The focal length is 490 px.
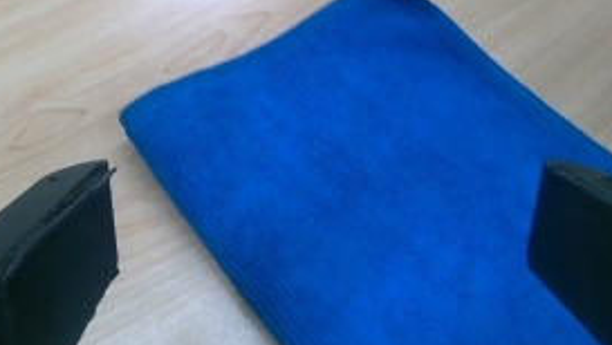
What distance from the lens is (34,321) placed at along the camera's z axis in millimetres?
67

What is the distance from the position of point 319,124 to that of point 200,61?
6.3 cm

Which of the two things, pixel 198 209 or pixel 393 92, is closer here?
pixel 198 209

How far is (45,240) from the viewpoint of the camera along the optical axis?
0.07 metres

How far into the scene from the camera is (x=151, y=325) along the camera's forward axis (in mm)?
158

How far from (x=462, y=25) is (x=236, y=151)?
0.454ft

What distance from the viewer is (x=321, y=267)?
0.17 meters

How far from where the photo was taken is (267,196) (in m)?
0.18

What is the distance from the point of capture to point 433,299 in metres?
0.17

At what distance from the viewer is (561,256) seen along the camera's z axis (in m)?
0.09

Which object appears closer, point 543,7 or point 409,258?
point 409,258

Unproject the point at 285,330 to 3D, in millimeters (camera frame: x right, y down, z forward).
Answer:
(-7, 52, 161)

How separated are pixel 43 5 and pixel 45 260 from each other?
0.20 metres

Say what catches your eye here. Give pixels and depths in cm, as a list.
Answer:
- cloth [397, 211]: 18.7 cm

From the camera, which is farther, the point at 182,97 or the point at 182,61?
the point at 182,61

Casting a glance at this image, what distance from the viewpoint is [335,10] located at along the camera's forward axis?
226 millimetres

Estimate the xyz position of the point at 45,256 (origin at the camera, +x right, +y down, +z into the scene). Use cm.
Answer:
(-3.8, 1.2, 6.9)
